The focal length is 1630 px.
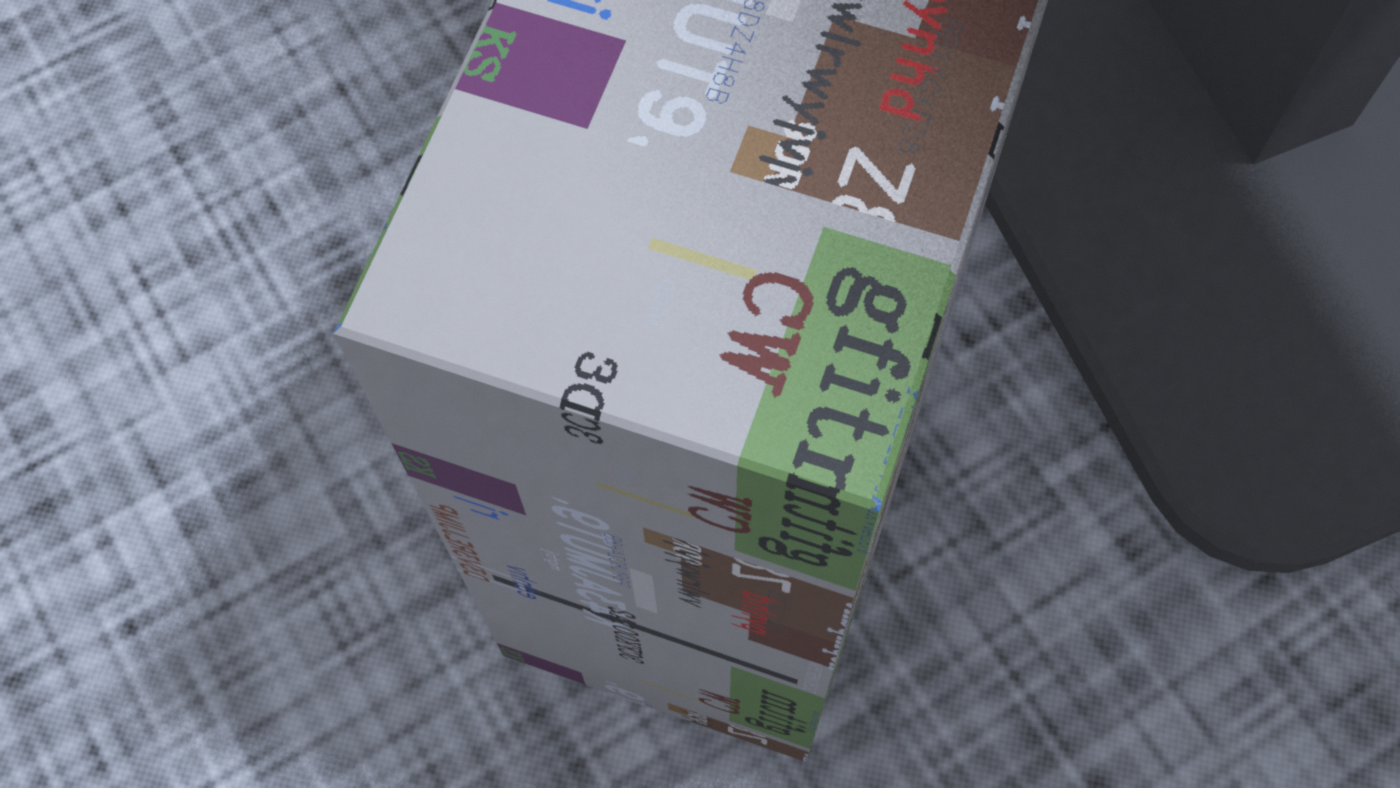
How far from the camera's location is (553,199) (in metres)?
0.185

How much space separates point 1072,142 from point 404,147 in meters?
0.149

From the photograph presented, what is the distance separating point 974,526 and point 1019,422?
0.083 feet

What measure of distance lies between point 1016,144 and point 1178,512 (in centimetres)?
8.8

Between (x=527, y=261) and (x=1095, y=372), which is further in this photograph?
(x=1095, y=372)

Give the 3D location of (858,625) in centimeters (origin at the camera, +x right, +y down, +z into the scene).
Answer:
(3.2, 4.6, 32.5)

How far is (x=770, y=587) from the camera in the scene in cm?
21.2

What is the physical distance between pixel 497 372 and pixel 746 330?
0.028 m

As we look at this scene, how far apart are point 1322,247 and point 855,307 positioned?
0.663 feet

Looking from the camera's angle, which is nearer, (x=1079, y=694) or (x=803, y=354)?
(x=803, y=354)

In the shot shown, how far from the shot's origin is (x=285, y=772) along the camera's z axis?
1.034ft

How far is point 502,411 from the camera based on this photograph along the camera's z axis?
0.184 meters

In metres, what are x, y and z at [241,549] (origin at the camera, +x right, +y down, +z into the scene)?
(-0.094, 0.032, 0.332)

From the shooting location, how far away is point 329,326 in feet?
1.152

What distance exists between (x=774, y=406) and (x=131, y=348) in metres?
0.218

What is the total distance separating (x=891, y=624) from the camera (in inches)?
12.79

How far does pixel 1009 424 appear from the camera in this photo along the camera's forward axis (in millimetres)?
341

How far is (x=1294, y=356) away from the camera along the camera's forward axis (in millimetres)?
335

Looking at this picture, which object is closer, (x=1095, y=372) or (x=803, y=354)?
(x=803, y=354)

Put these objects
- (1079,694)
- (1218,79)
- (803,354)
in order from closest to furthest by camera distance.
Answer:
(803,354), (1079,694), (1218,79)

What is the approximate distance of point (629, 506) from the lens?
0.201m

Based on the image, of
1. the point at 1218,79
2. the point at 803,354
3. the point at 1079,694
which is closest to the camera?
the point at 803,354

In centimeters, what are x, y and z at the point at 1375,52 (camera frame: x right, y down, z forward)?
(13.5, -6.8, 32.5)
